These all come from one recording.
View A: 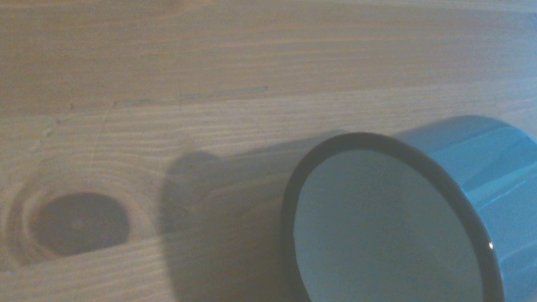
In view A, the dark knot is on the left.
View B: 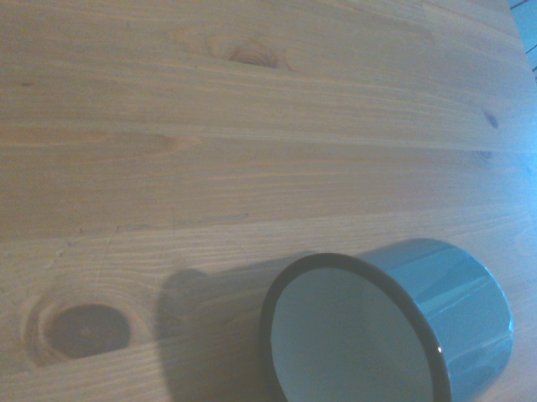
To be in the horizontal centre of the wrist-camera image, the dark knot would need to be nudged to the right.
